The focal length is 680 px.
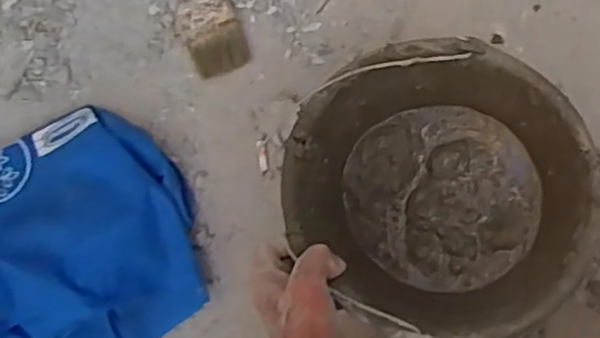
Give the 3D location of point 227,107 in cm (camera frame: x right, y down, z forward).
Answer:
(-7.5, -6.7, 77.2)

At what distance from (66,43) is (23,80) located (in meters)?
0.061

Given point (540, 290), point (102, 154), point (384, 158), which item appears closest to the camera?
point (540, 290)

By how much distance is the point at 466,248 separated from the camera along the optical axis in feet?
2.065

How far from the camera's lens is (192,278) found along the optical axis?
2.547 ft

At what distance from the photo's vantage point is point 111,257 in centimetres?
73.8

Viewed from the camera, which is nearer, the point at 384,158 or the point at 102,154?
the point at 384,158

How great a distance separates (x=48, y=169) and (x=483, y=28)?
19.63 inches

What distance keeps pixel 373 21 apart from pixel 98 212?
1.123 ft

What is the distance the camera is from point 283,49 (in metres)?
0.762

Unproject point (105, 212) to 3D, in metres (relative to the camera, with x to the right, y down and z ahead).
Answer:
(-0.185, 0.042, 0.725)

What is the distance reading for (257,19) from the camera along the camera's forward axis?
2.517 ft

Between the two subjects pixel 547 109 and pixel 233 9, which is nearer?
pixel 547 109

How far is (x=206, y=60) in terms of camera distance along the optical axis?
767 mm

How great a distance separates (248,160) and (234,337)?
0.191 meters

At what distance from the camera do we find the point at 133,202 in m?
0.720

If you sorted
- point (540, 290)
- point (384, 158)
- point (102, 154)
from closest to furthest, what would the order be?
point (540, 290) < point (384, 158) < point (102, 154)

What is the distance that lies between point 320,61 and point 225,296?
27.6 centimetres

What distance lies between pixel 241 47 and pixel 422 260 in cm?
31.0

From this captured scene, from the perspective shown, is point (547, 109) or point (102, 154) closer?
point (547, 109)

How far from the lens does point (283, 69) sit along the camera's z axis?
0.764 metres

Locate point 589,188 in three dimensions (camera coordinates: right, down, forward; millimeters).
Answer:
(242, 17, 534)

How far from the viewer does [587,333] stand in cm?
65.9
